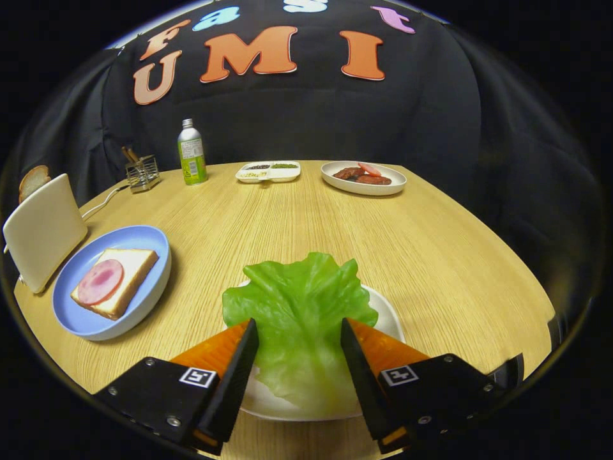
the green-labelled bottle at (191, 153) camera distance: 44.1cm
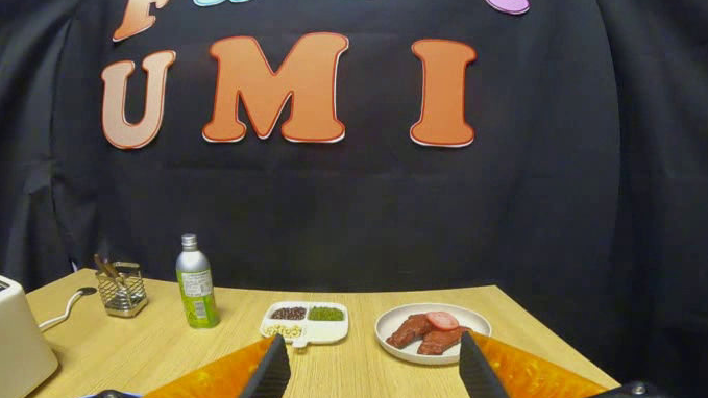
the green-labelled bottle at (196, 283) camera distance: 54.4cm
